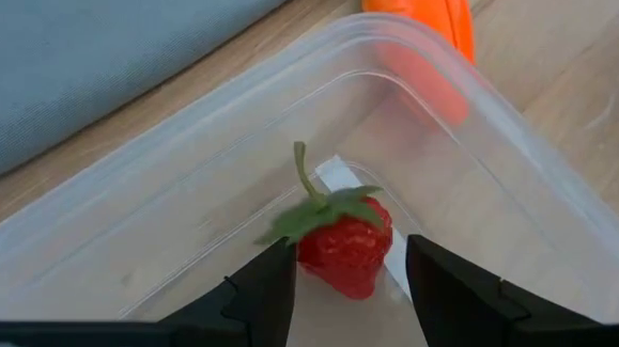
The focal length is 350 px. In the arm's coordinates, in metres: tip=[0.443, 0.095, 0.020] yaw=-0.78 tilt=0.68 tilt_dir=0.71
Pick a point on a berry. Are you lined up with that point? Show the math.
Berry: pixel (341, 248)
Going straight down, the gripper lands at: (351, 248)
Offset right in the image ≈ -0.004 m
Offset up in the image ≈ -0.001 m
Image right, in the arm's axes = (cos(yaw), sin(yaw)) = (cos(-0.78), sin(-0.78)) = (0.711, -0.703)
Image up, in the arm's axes = (-sin(yaw), cos(yaw)) = (0.703, 0.711)
Move = offset right × image right + offset up × image up = -0.004 × (0.711, -0.703) + (-0.001) × (0.703, 0.711) = (-0.004, 0.002) m
Target = tip + move = (0.443, 0.095) + (-0.004, 0.002) = (0.439, 0.097) m
Length of the move = √((-0.004)² + 0.002²) = 0.004 m
Lined up (within 0.02 m)? 0.004 < 0.02, so yes
